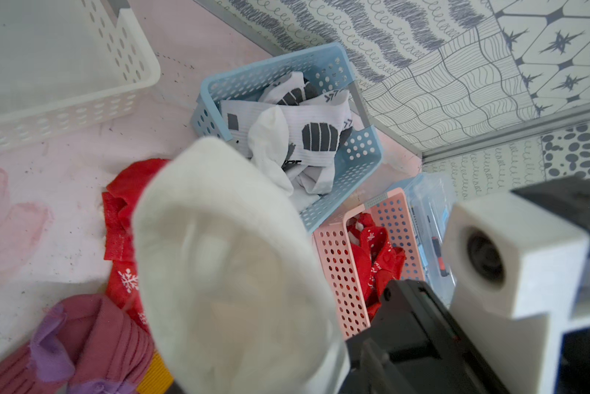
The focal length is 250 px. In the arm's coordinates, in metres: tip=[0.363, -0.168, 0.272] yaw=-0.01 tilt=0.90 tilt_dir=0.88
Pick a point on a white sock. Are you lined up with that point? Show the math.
White sock: pixel (267, 137)
Where the gripper would land if lowered straight down: (153, 296)
Error right in the image: about 0.103 m
Error up in the image: about 0.186 m
Image right, in the arm's axes = (cos(yaw), sin(yaw)) = (cos(-0.01), sin(-0.01)) = (1.000, -0.010)
Image up, in the arm's axes = (-sin(yaw), cos(yaw)) = (0.010, 1.000)
Move = error right * image right + error up * image up = 0.103 * (1.000, -0.010) + 0.186 * (0.010, 1.000) = (0.105, 0.185) m
New position = tip + move = (0.363, -0.168) + (0.105, 0.185) = (0.468, 0.017) m
Distance to move = sqrt(0.105^2 + 0.185^2) = 0.213 m
Lined up (within 0.02 m)? 0.213 >= 0.02, so no
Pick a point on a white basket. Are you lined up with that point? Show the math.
White basket: pixel (44, 69)
Where the gripper would land if lowered straight down: (153, 296)
Error right in the image: about -0.119 m
Error up in the image: about 0.213 m
Image right, in the arm's axes = (cos(yaw), sin(yaw)) = (cos(-0.01), sin(-0.01)) = (1.000, -0.010)
Image up, in the arm's axes = (-sin(yaw), cos(yaw)) = (0.010, 1.000)
Move = error right * image right + error up * image up = -0.119 * (1.000, -0.010) + 0.213 * (0.010, 1.000) = (-0.117, 0.214) m
New position = tip + move = (0.363, -0.168) + (-0.117, 0.214) = (0.246, 0.046) m
Distance to move = sqrt((-0.117)^2 + 0.214^2) = 0.244 m
Lined up (within 0.02 m)? 0.244 >= 0.02, so no
